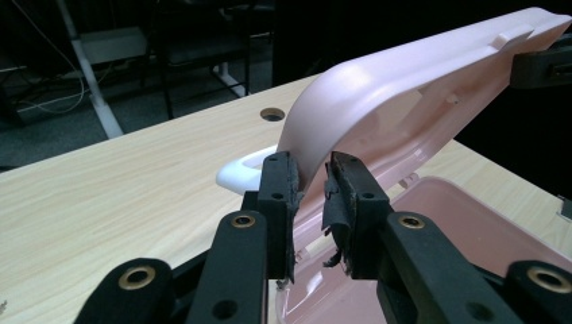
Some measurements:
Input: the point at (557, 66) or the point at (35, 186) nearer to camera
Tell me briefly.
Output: Pretty sure it's the point at (557, 66).
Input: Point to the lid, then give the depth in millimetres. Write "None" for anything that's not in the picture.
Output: (405, 87), 90 mm
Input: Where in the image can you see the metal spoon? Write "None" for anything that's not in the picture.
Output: None
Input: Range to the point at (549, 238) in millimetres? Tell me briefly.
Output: Somewhere near 408 mm.
